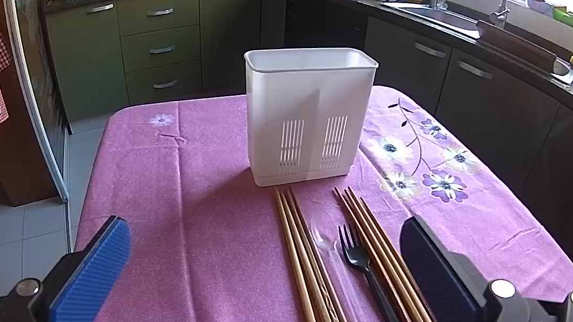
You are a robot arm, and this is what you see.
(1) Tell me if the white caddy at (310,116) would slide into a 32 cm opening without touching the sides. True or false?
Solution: true
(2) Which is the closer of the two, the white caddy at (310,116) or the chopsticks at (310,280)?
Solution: the chopsticks
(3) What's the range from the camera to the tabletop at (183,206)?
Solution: roughly 37.3 cm
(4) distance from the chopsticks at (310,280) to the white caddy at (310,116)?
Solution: roughly 17.5 cm
